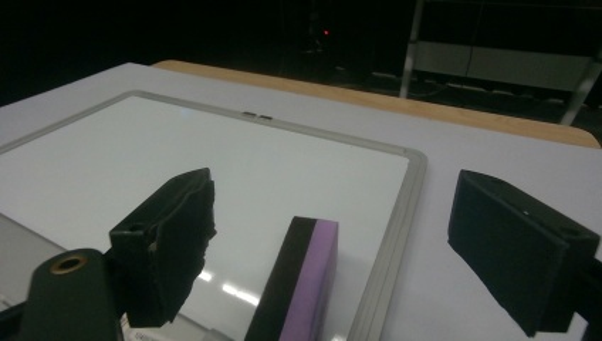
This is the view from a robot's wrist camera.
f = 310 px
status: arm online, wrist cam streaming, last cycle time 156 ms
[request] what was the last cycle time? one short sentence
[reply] The last cycle time was 156 ms.
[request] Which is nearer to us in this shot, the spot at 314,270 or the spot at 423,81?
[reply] The nearer one is the spot at 314,270.
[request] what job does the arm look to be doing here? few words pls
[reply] probably wiping or erasing a whiteboard
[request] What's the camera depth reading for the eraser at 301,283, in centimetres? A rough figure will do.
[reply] Its depth is about 16 cm.
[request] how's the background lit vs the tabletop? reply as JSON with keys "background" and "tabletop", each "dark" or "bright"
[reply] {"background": "dark", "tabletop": "bright"}
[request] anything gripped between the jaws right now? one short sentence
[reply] No, the jaws are open and not gripping anything.
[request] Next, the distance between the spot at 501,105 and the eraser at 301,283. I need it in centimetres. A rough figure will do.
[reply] Roughly 196 cm.
